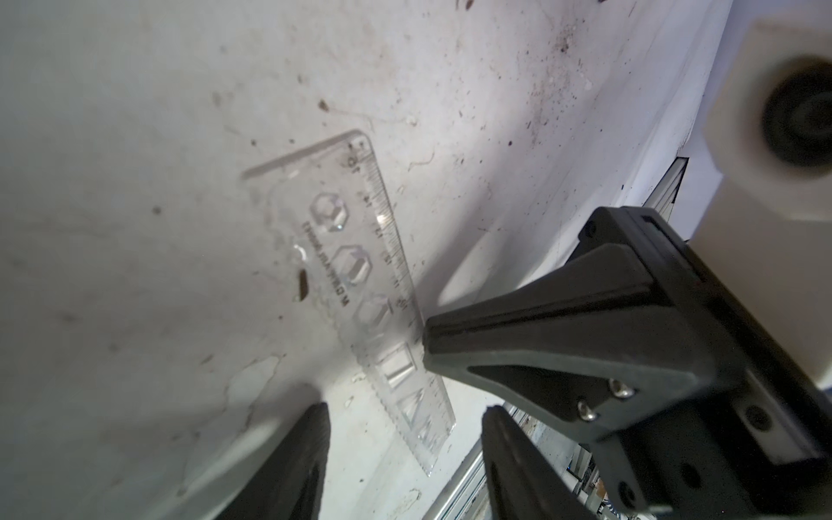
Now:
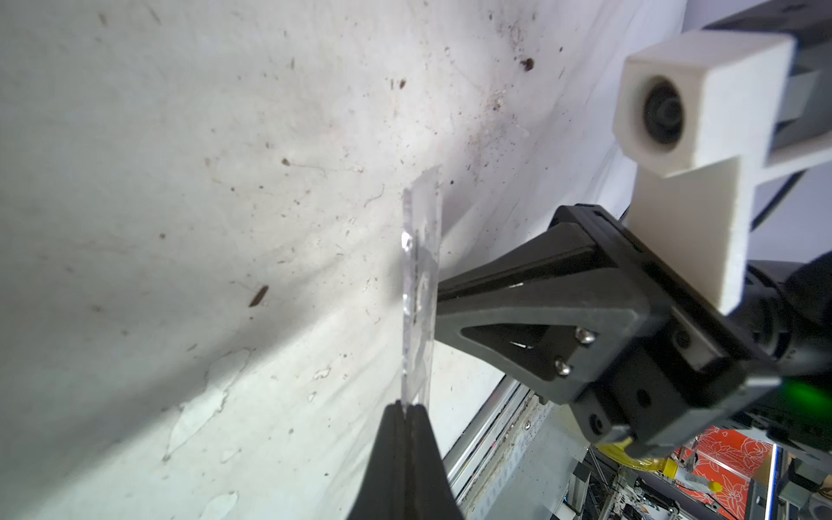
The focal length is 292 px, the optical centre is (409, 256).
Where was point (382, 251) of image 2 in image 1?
[432, 229]
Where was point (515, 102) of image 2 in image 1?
[583, 43]
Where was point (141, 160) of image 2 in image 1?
[115, 91]
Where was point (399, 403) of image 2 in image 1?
moved
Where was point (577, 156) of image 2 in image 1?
[630, 117]
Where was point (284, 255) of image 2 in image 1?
[321, 236]
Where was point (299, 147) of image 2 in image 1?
[340, 84]
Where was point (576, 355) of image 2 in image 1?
moved
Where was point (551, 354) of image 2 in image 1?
moved
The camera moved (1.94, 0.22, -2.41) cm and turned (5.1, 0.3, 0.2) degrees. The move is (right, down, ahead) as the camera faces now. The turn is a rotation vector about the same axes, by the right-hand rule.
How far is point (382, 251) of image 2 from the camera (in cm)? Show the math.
In image 1: (432, 229)
Lens distortion: small
With the camera's turn undone = (432, 229) rotated by (-5.1, -0.3, -0.2) degrees = (430, 255)
Shift in x = 430 - 382 = 48 px
Pixels from centre = 430 - 409 = 21 px
Depth = (focal length × move right - pixels from centre × move ahead) / shift = (292 × 1.94 - 21 × (-2.41)) / 48 = (566.48 - (-50.61)) / 48 = 617.09 / 48 = 12.9 cm
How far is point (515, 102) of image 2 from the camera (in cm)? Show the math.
In image 1: (583, 43)
Lens distortion: small, but non-square pixels can throw off triangulation
Depth ≈ 16.9 cm
